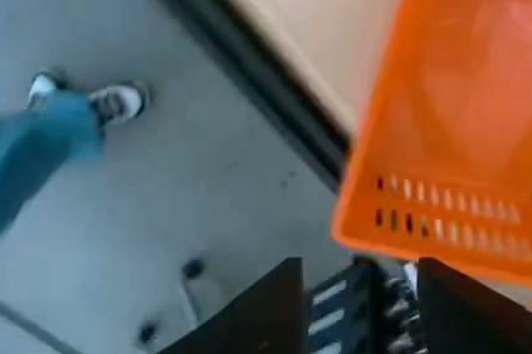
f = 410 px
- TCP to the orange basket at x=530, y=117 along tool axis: 10.2 centimetres
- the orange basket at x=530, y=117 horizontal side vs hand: right
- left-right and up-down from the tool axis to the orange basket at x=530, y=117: right: 8.7 centimetres; up: 2.7 centimetres
